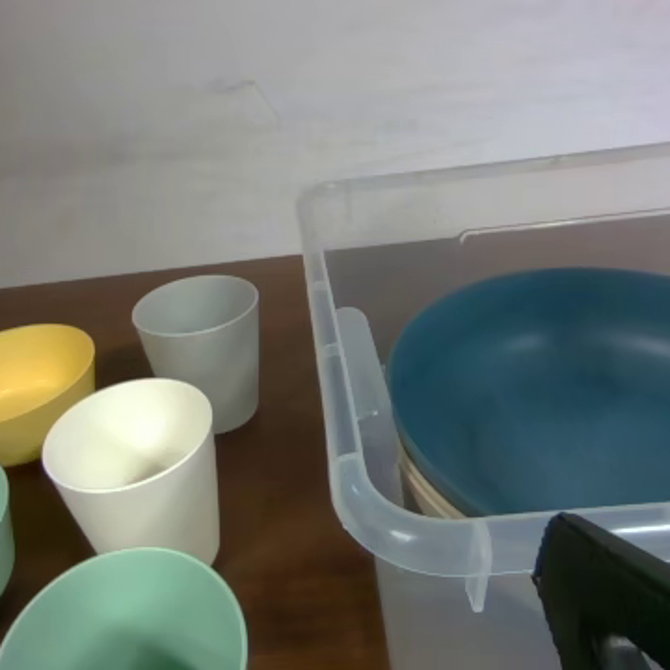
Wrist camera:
Does reaching the green cup at [136, 613] mean moving the hand left or right?
Left.
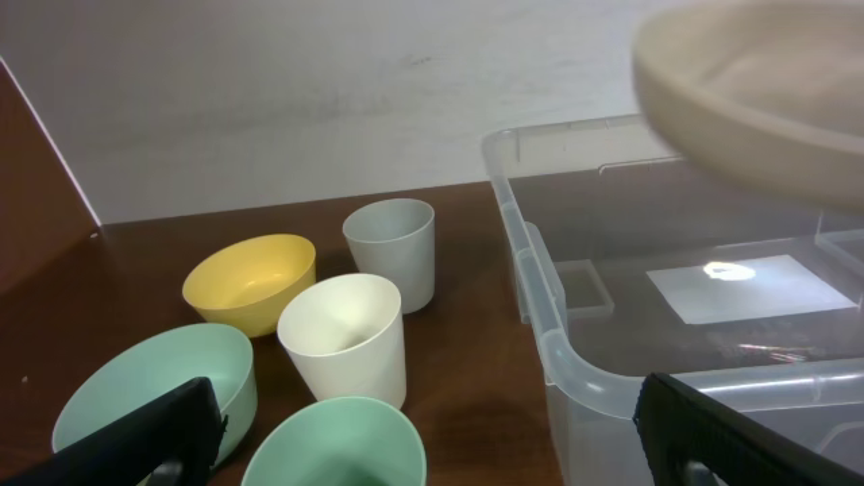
Does reaching the yellow bowl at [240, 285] mean moving the hand left or right?
Left.
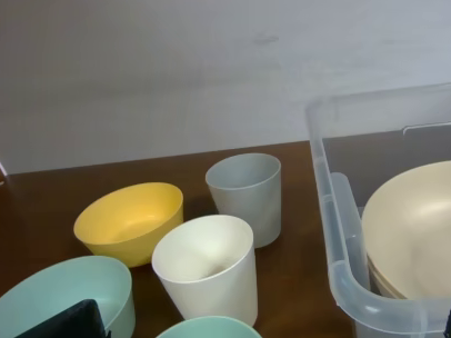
Does reaching the cream-white cup at [203, 254] mean moving the hand left or right?
Left.
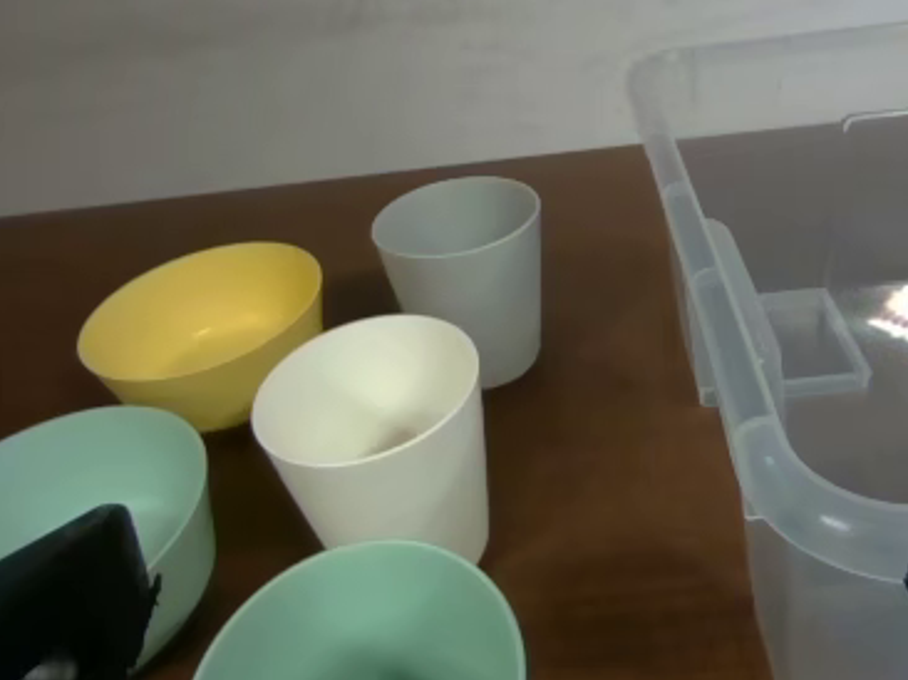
Does reaching the cream-white cup at [368, 403] mean moving the hand left or right?
Left.
